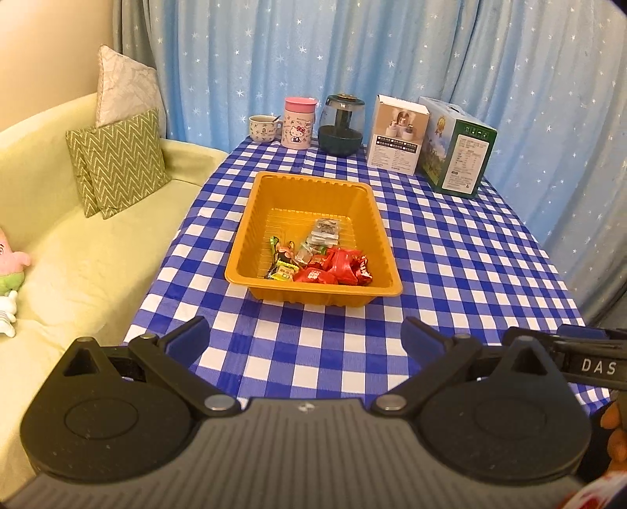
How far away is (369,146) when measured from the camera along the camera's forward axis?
29.18 inches

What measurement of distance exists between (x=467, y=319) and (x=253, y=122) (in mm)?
711

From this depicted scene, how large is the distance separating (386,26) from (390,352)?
0.996 m

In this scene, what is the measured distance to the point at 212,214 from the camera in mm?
517

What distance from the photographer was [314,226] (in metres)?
0.474

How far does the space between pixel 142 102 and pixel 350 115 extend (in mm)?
953

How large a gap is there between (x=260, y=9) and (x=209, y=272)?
1.007 m

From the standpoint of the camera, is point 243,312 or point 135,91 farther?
point 135,91

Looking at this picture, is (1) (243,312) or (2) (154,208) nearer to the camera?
(1) (243,312)

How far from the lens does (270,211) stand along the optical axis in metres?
0.540

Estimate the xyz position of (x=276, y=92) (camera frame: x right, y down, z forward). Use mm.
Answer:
(-113, -600, 1021)

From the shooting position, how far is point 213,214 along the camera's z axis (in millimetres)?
517

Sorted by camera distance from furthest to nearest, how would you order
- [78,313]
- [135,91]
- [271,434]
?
[135,91]
[78,313]
[271,434]

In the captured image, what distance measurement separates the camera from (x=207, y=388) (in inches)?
2.53

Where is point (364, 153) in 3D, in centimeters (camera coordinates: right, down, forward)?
(17.4, -28.0, 82.5)

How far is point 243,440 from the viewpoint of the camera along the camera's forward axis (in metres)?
0.048

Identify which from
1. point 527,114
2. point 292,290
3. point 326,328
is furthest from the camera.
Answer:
point 527,114

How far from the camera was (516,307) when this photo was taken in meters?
0.416

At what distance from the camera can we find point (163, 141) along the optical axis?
119.8cm

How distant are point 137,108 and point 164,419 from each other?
4.467 ft

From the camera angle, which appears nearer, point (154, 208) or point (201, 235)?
point (201, 235)

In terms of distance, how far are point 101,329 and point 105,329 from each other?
1.3 centimetres

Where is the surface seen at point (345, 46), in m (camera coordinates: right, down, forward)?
(0.137, -0.691, 0.826)
